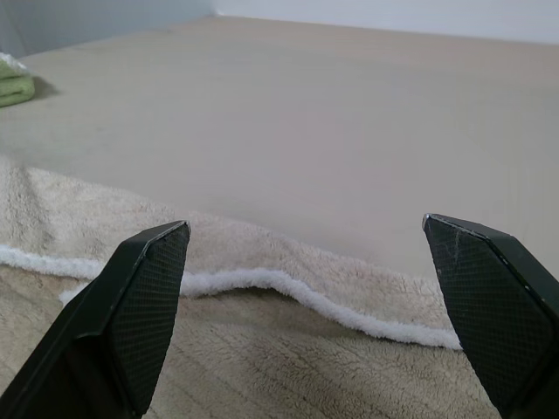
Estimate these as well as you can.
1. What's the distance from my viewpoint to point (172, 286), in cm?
Point (172, 286) sits about 8.8 cm away.
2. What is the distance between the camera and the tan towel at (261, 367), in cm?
Around 13.5 cm.
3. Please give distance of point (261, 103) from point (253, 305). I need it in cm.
approx 26.9 cm
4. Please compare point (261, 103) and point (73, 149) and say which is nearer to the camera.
Point (73, 149), I think.
